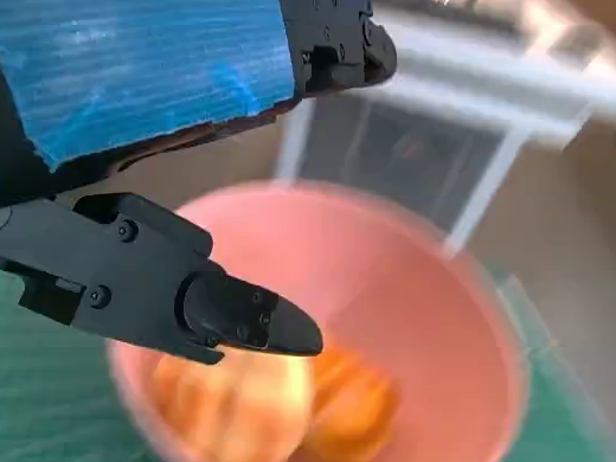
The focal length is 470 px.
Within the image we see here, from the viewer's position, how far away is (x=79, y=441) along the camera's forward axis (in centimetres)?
24.6

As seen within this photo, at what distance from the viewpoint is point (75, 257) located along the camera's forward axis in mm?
75

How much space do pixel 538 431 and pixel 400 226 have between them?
0.176 meters

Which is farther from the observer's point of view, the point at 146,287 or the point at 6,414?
the point at 6,414

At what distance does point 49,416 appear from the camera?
0.252 metres

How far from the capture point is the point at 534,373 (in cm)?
37.0

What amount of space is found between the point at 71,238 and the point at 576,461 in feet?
1.194

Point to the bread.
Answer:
(283, 405)

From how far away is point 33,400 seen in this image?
0.256 m

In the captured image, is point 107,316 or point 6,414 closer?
point 107,316

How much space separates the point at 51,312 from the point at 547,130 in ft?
3.330

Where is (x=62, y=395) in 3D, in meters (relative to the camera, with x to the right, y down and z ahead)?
(-0.141, 0.094, 0.263)

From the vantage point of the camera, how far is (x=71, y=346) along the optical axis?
0.288 metres

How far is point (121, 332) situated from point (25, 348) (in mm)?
246

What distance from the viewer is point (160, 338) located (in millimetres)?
90

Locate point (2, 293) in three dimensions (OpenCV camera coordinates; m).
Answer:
(-0.203, 0.042, 0.306)

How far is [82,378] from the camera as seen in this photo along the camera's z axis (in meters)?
0.273
